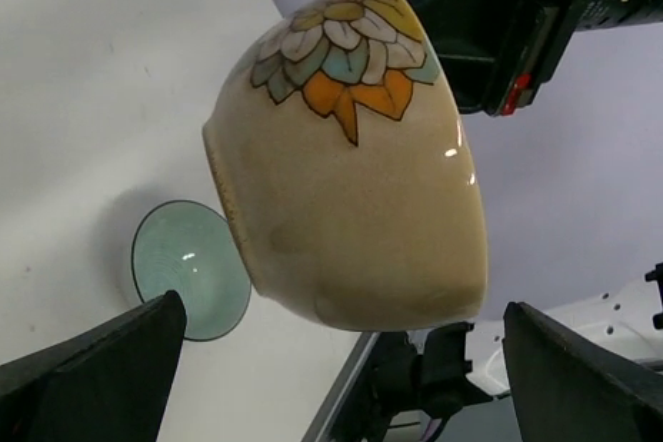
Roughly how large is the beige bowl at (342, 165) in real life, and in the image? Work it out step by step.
Physical size: about 9.3 cm
Edges: (294, 13), (394, 330)
Size in the image = sqrt((394 - 294)^2 + (330 - 13)^2) = 332 px
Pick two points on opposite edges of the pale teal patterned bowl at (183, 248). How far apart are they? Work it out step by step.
Physical size: about 11.2 cm
Edges: (160, 205), (215, 338)
Size in the image = sqrt((215 - 160)^2 + (338 - 205)^2) = 144 px
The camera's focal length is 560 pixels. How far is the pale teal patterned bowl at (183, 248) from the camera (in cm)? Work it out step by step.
Depth = focal length * physical size / size in the image = 560 * 11.2 / 144 = 43.6 cm
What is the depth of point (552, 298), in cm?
86.7
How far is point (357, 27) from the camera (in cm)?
14.0
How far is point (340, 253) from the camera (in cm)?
14.3
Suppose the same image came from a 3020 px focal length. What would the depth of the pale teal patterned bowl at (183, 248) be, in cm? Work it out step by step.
Depth = focal length * physical size / size in the image = 3020 * 11.2 / 144 = 234.9 cm
